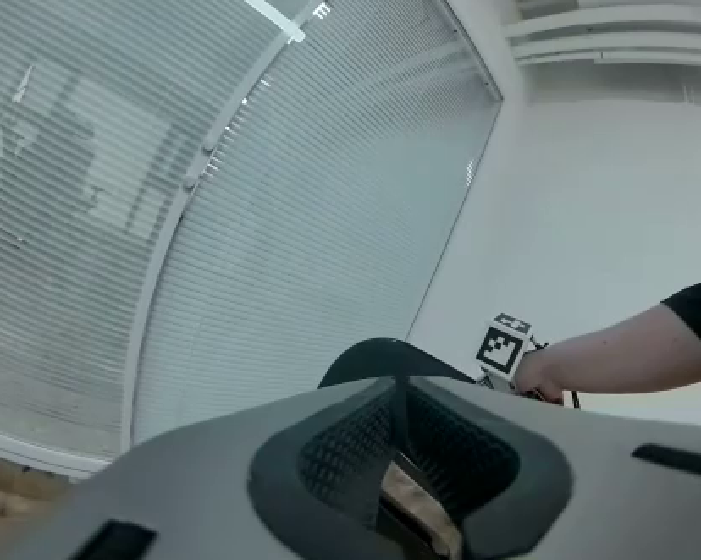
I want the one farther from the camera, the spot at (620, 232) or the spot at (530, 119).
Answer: The spot at (530, 119)
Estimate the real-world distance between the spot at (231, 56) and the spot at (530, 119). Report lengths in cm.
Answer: About 164.9 cm
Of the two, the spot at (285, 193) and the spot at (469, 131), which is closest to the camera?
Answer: The spot at (285, 193)
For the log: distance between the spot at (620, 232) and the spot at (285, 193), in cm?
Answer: About 143.0 cm
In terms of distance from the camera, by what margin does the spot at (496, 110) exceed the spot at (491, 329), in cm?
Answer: About 82.1 cm
